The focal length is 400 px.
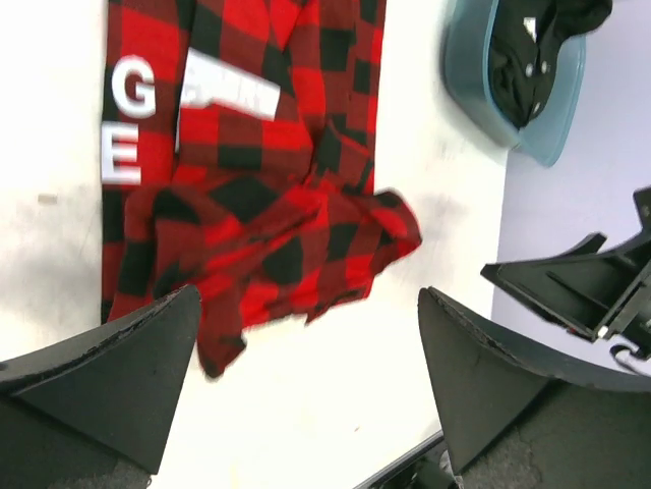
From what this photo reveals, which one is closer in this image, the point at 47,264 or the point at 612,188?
the point at 47,264

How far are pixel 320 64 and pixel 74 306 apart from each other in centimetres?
28.3

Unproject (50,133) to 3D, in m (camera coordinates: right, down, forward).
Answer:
(-0.166, -0.070, 0.240)

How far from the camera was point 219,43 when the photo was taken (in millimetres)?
293

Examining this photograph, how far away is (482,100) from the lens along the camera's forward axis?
1.673 ft

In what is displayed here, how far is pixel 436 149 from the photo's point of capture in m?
0.553

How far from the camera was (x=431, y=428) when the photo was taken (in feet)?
2.109

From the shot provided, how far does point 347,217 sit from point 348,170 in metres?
0.060

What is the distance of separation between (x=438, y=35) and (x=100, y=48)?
1.399ft

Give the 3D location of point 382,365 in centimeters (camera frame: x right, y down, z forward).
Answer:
(7.8, 15.1, 52.1)

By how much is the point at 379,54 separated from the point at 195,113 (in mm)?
247

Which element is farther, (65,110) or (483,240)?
(483,240)

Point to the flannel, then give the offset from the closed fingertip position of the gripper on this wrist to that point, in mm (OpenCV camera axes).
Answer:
[255,183], offset (-46, -66, 153)

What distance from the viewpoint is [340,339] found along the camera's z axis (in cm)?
45.5

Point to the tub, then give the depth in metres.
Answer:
(468, 83), 0.507 metres

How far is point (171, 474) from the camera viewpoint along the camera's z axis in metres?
0.324

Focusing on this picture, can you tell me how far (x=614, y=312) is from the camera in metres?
0.305

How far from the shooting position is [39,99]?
234 millimetres

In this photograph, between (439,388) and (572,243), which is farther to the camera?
(572,243)
